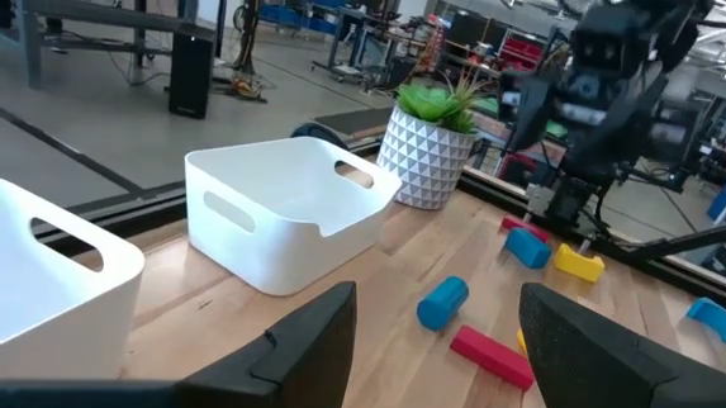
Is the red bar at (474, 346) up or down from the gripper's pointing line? Shift down.
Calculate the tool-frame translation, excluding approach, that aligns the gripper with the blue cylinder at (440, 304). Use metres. Move 0.018 m right and 0.136 m down.
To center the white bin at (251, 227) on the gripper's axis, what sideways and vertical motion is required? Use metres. Go 0.143 m left and 0.058 m down.
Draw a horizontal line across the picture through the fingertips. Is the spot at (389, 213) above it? Yep.
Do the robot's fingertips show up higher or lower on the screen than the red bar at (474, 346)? The robot's fingertips are higher in the frame.
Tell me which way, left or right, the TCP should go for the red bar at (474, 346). Right, no doubt.
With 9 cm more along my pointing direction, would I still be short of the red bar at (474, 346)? Yep.
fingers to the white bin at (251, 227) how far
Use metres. About 0.275 m.
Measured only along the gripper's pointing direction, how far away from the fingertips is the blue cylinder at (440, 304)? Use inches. Close to 9.3 in.
